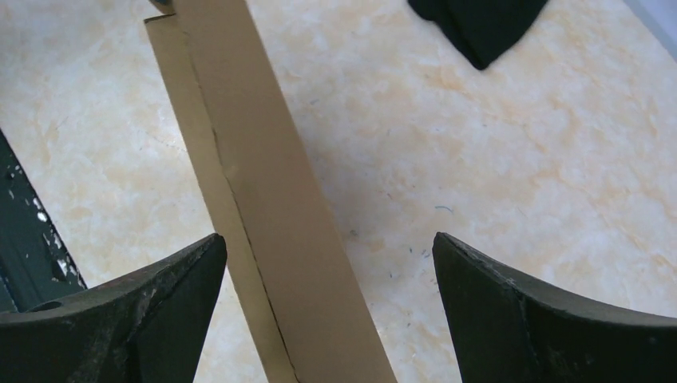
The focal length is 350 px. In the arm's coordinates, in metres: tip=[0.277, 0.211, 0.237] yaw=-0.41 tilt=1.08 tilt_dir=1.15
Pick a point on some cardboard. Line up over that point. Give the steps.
Cardboard: pixel (304, 306)
Spot straight below the gripper: (328, 245)
Offset right in the picture ≈ -0.011 m
Offset up in the picture ≈ -0.030 m
Picture right, in the arm's axes = (cos(yaw), sin(yaw)) = (cos(-0.41), sin(-0.41)) = (0.917, -0.399)
Picture up, in the arm's axes = (-sin(yaw), cos(yaw)) = (0.399, 0.917)
Move = offset right × picture right + offset up × picture up = -0.011 × (0.917, -0.399) + (-0.030) × (0.399, 0.917) = (-0.022, -0.023) m
New position = tip + move = (0.277, 0.211) + (-0.022, -0.023) = (0.255, 0.188) m
Distance to move = √((-0.022)² + (-0.023)²) = 0.032 m
Lined up before the move (within 0.02 m)? 0.032 ≥ 0.02, so no
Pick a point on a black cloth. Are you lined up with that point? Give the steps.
Black cloth: pixel (483, 25)
Spot straight below the gripper: (328, 245)
Offset right in the picture ≈ 0.178 m
Offset up in the picture ≈ 0.265 m
Picture right, in the arm's axes = (cos(yaw), sin(yaw)) = (cos(-0.41), sin(-0.41)) = (0.917, -0.399)
Picture up, in the arm's axes = (-sin(yaw), cos(yaw)) = (0.399, 0.917)
Move = offset right × picture right + offset up × picture up = 0.178 × (0.917, -0.399) + 0.265 × (0.399, 0.917) = (0.269, 0.172) m
New position = tip + move = (0.277, 0.211) + (0.269, 0.172) = (0.546, 0.383) m
Distance to move = √(0.269² + 0.172²) = 0.319 m
Lined up (within 0.02 m)? 0.319 ≥ 0.02, so no
